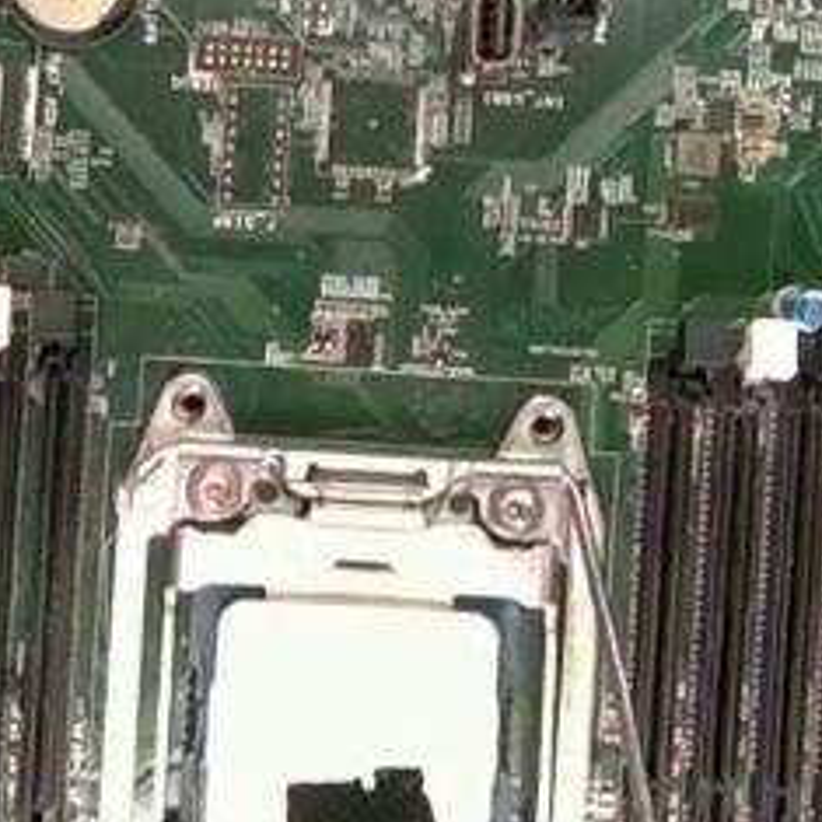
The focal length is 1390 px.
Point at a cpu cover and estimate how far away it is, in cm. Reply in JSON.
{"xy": [348, 522], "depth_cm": 21.2}
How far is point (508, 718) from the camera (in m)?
0.213
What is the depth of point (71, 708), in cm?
21.5
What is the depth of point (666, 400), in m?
0.213
